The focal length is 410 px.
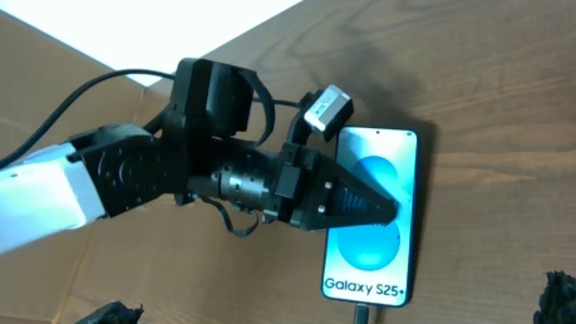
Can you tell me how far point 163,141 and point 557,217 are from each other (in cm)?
31.2

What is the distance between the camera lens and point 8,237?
11.58 inches

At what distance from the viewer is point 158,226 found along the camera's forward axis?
73.9 cm

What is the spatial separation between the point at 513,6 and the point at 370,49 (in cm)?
17.1

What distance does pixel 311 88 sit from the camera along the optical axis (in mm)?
561

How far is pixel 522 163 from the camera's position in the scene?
1.013ft

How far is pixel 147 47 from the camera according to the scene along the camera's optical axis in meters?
0.924

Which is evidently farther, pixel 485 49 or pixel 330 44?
pixel 330 44

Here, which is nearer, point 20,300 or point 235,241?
point 235,241

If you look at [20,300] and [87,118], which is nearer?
[20,300]

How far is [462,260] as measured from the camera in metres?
0.314

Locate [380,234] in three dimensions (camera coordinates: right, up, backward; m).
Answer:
(0.082, -0.063, -0.349)

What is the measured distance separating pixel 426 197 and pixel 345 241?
0.084 m

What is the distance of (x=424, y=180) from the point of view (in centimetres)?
37.1

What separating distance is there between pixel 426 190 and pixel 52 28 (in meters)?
0.930

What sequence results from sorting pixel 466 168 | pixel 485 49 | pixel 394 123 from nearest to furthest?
pixel 466 168 < pixel 485 49 < pixel 394 123

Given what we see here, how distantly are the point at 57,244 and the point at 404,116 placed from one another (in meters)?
0.857

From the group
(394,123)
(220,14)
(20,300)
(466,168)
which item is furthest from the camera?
(20,300)

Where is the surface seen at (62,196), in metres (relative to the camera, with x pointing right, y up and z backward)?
(-0.161, -0.025, -0.304)

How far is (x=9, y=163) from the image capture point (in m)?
0.319

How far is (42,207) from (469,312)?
0.322 meters

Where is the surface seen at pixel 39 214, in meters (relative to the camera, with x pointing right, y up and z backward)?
(-0.175, -0.037, -0.301)

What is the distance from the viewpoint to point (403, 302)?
32.7 cm
